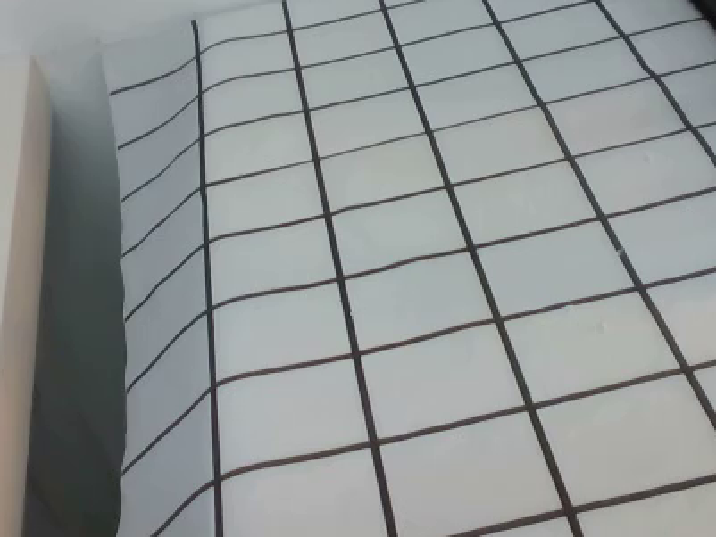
[request] grid cloth table visible? (yes/no)
[reply] Yes.
